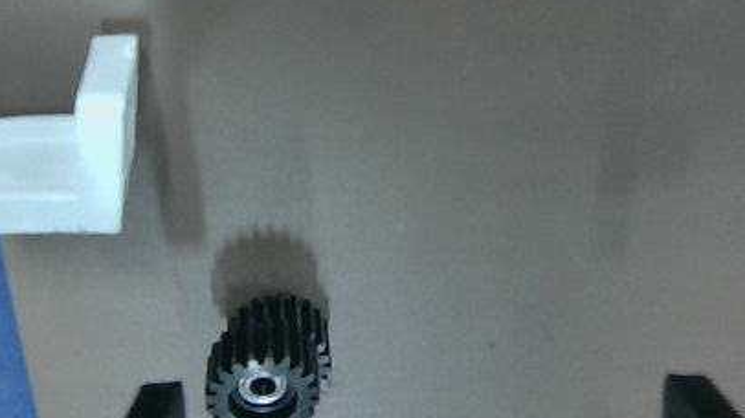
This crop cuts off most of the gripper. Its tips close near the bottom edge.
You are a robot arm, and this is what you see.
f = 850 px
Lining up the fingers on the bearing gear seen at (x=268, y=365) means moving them 3 cm left and 0 cm up.
